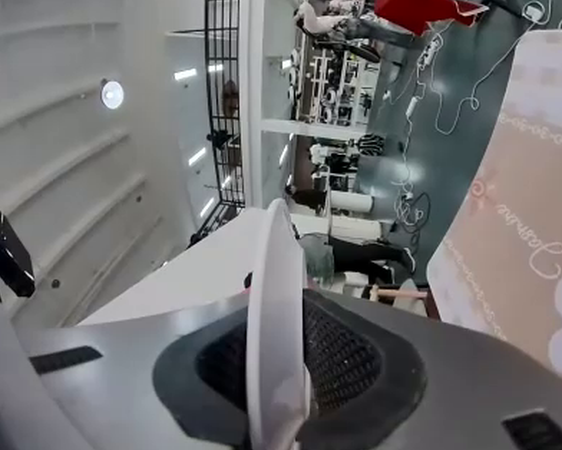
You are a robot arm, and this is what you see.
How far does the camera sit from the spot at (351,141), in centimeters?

~305.8 cm

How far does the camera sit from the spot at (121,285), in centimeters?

~586.0 cm

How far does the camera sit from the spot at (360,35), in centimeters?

~179.1 cm

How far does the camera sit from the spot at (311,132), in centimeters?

~409.9 cm

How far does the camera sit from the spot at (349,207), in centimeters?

~321.1 cm

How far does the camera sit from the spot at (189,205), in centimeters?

~677.5 cm

